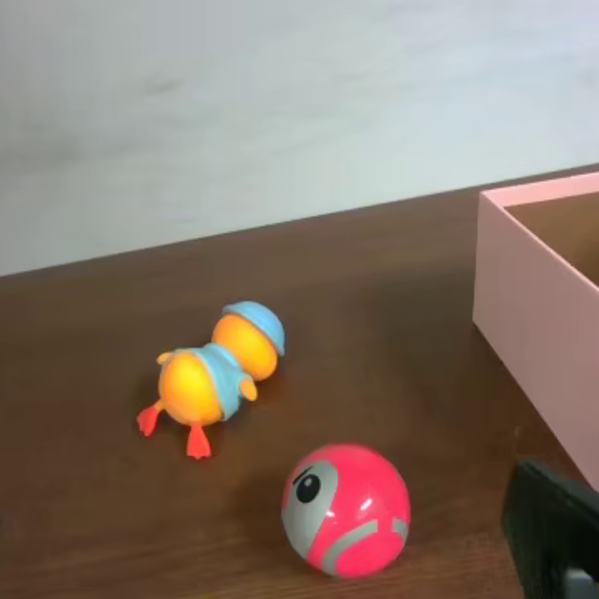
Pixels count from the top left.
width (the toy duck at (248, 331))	5 centimeters
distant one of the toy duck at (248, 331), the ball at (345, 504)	The toy duck
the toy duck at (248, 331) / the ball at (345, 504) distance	17 centimeters
